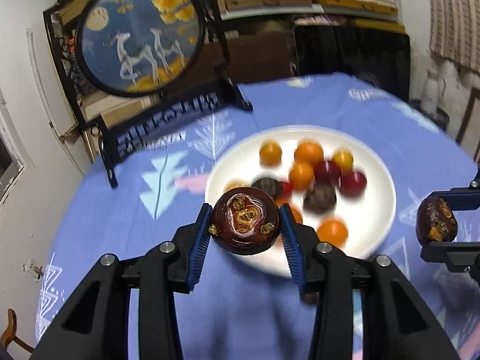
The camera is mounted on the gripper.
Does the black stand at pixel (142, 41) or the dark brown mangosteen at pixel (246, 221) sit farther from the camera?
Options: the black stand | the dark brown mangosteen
the black stand
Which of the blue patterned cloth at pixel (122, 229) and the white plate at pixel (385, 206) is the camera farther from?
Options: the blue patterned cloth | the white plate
the blue patterned cloth
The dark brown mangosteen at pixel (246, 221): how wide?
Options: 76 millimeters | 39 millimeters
39 millimeters
